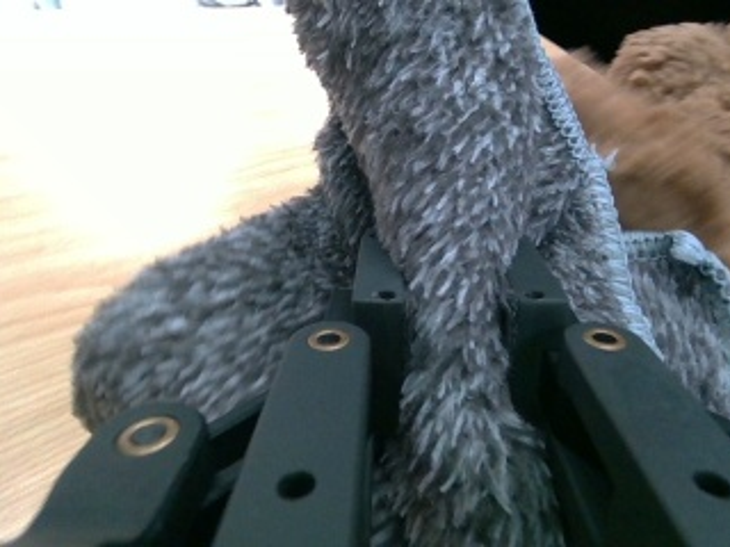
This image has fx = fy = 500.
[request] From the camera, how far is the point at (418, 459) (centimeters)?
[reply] Around 7.8 centimeters.
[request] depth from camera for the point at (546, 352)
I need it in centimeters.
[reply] Depth: 8.0 centimeters.
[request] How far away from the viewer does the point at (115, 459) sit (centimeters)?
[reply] About 5.8 centimeters.
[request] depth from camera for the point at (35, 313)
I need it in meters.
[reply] Roughly 0.213 meters.
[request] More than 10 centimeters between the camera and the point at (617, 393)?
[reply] no
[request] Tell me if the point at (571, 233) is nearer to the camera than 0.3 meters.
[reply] yes
